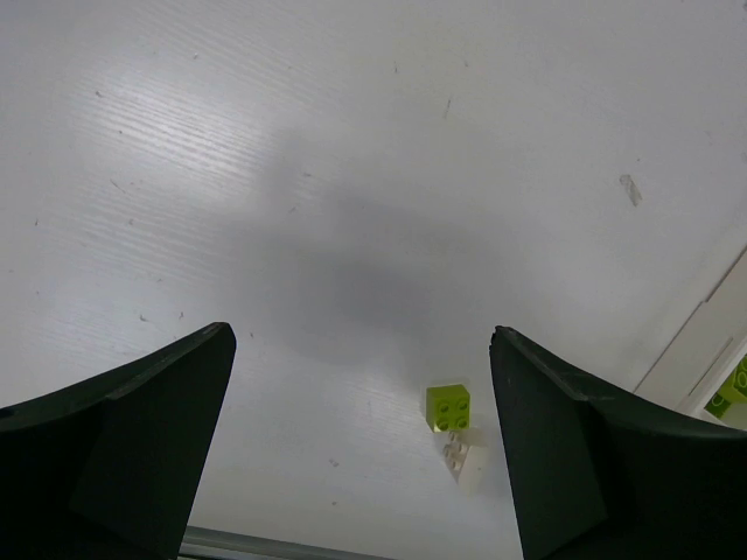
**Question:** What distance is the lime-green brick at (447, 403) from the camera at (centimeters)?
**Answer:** The lime-green brick at (447, 403) has a depth from the camera of 36.7cm.

